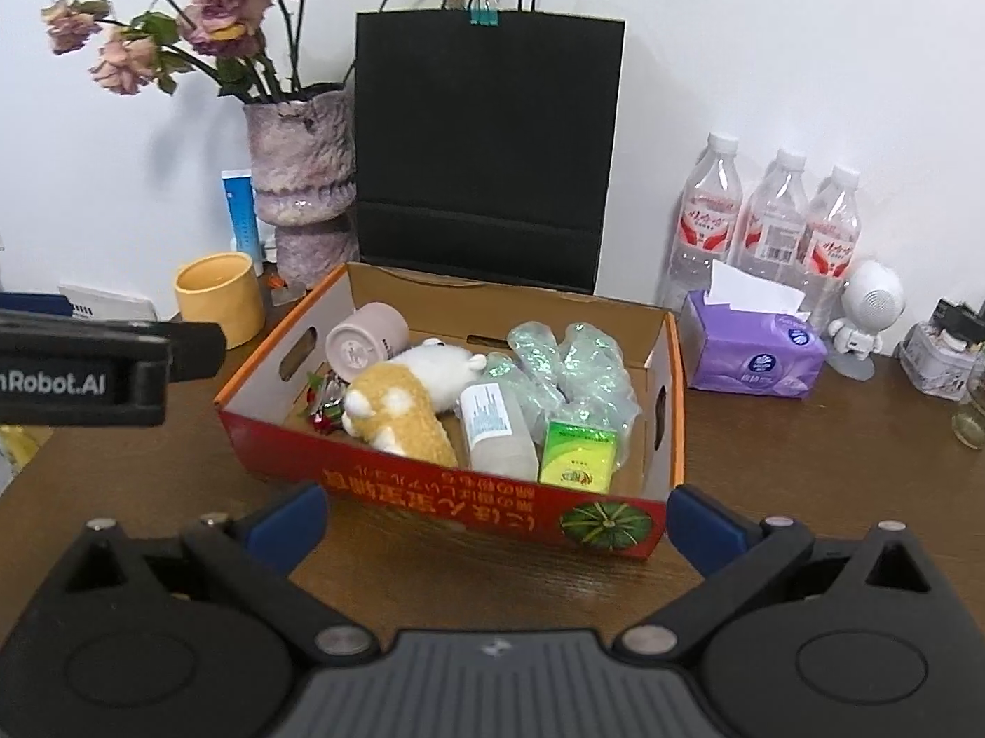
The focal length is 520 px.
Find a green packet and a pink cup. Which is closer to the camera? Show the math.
Green packet: pixel (577, 458), depth ≈ 35.4 cm
Pink cup: pixel (375, 334), depth ≈ 40.3 cm
Depths: 35.4 < 40.3
Answer: green packet
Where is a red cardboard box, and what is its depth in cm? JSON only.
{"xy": [624, 524], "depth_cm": 31.6}
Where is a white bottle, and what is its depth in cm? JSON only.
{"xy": [714, 192], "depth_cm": 48.8}
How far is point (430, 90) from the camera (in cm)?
43.4
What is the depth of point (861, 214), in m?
0.489
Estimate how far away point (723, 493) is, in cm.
39.1
